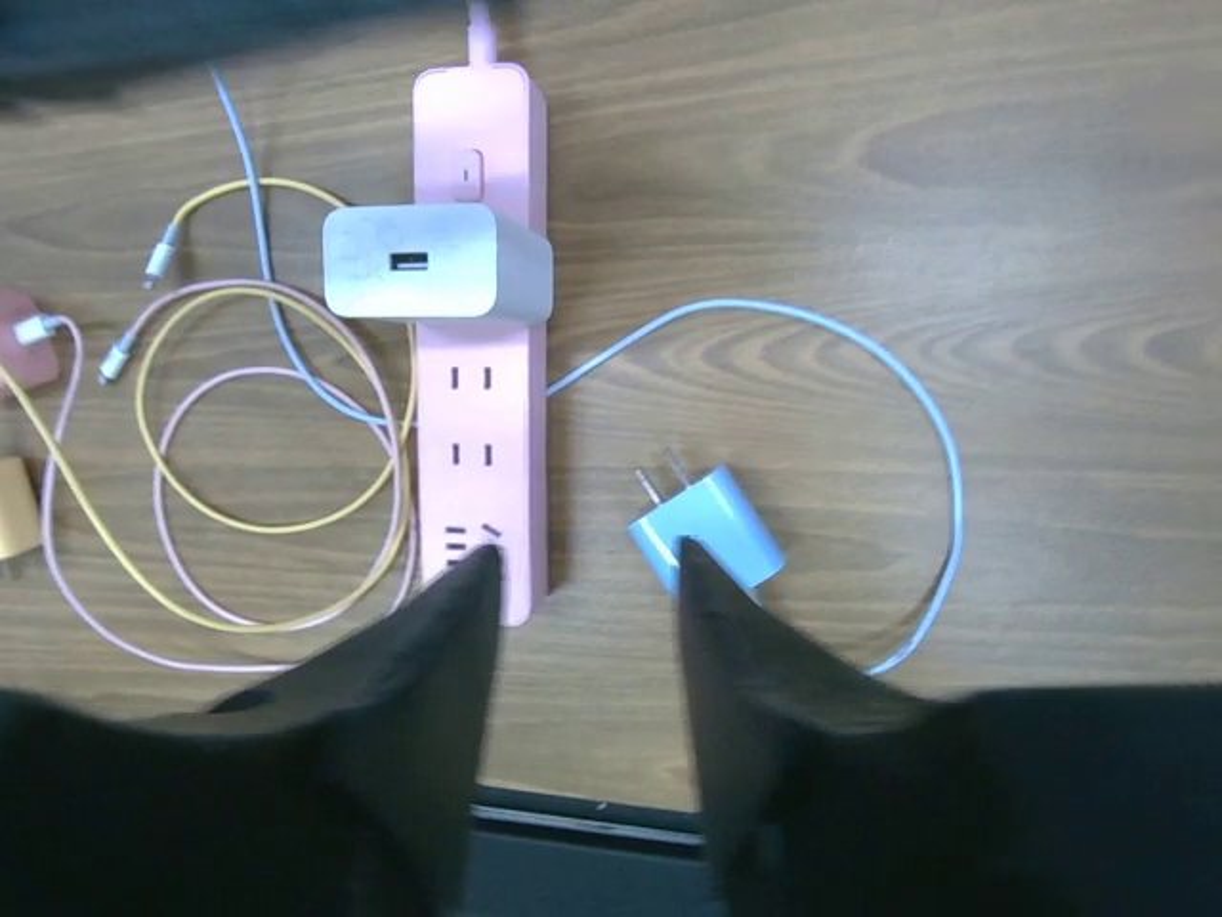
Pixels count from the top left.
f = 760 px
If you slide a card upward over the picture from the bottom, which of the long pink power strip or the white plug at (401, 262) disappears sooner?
the white plug
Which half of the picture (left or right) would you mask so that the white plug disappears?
left
